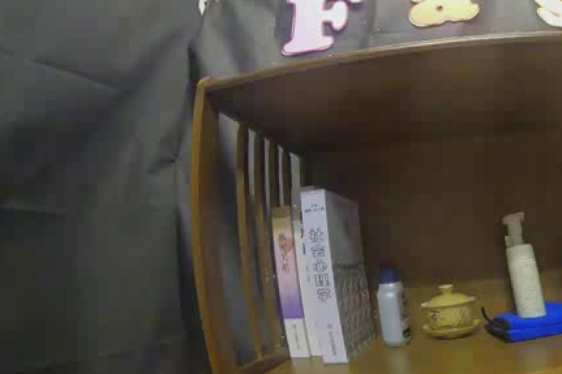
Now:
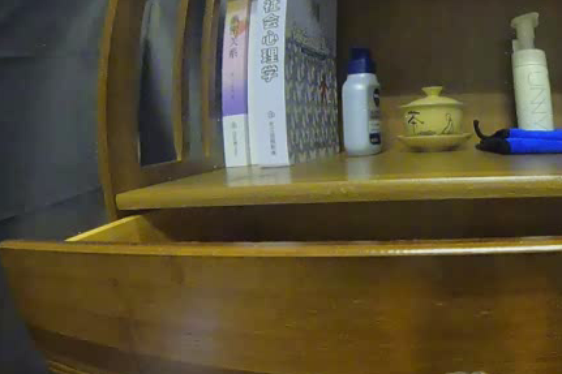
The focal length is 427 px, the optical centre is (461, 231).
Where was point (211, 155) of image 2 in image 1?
[280, 350]
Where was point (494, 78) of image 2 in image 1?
[493, 264]
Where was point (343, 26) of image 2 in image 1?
[365, 230]
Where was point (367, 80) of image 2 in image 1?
[395, 288]
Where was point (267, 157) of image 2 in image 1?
[330, 356]
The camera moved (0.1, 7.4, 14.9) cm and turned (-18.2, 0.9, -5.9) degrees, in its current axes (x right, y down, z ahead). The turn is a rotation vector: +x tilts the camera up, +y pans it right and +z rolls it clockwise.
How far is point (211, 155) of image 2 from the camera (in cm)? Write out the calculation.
Same point in image 1: (280, 350)
Lens distortion: too large to triangulate
Depth by eye ≈ 37.3 cm
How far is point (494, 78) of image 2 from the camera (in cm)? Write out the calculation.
Same point in image 1: (493, 264)
Lens distortion: too large to triangulate
Depth by eye ≈ 54.4 cm
